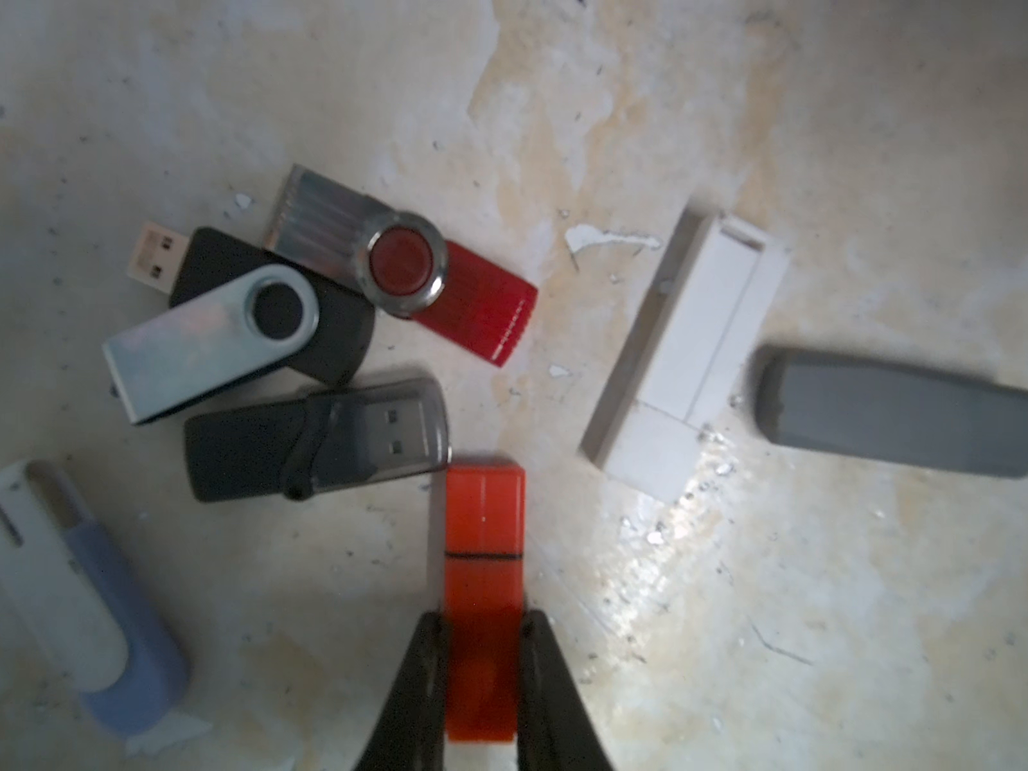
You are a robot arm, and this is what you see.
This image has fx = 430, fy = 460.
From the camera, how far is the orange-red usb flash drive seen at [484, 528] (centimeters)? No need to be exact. About 9 centimeters from the camera.
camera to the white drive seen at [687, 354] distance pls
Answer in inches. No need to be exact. Depth: 3 inches.
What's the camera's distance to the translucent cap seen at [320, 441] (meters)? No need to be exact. I'd say 0.08 meters.
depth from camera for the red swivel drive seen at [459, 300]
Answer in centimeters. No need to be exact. Estimated at 8 centimeters.
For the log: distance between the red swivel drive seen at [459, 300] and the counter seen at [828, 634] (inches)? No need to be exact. Close to 4 inches.
